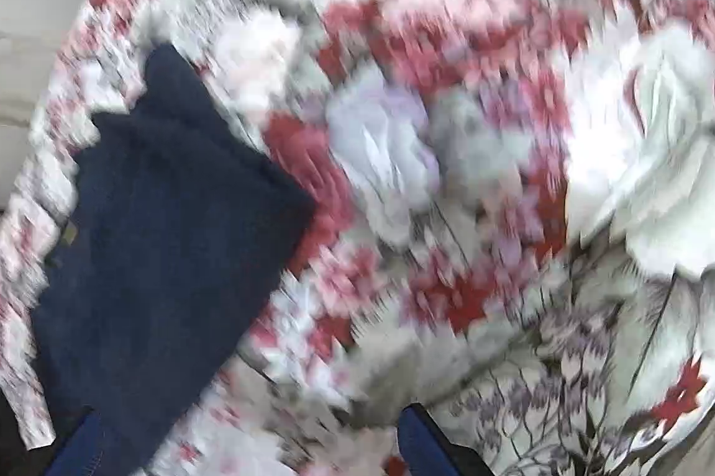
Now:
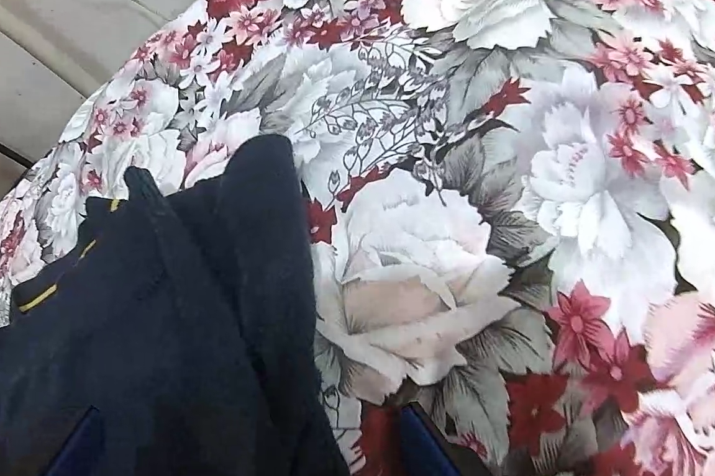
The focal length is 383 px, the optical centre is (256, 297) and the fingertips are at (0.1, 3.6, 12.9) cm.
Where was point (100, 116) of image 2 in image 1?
[53, 107]
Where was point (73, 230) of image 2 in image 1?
[69, 187]
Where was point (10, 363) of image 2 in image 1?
[61, 310]
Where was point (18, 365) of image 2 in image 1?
[67, 306]
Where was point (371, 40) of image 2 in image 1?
out of view
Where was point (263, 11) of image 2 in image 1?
out of view
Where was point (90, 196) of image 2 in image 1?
[73, 155]
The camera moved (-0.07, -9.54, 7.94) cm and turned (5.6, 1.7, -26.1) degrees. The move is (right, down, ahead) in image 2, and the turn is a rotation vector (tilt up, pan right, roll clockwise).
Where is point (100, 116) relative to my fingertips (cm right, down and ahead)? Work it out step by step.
In image 1: (53, 107)
Lens distortion: too large to triangulate
Estimated depth ≈ 23.0 cm
Right of the camera ≈ -10.9 cm
Down from the camera ≈ -12.6 cm
Offset = (right, down, depth) - fingertips = (-10.9, -12.6, 23.0) - (0.1, 3.6, 12.9) = (-11.0, -16.2, 10.1) cm
Would closing now pinch that exact spot? no
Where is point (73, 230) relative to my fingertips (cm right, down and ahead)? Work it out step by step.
In image 1: (69, 187)
Lens distortion: too large to triangulate
Estimated depth ≈ 23.6 cm
Right of the camera ≈ -12.4 cm
Down from the camera ≈ -4.5 cm
Offset = (right, down, depth) - fingertips = (-12.4, -4.5, 23.6) - (0.1, 3.6, 12.9) = (-12.5, -8.1, 10.7) cm
Would closing now pinch that exact spot? no
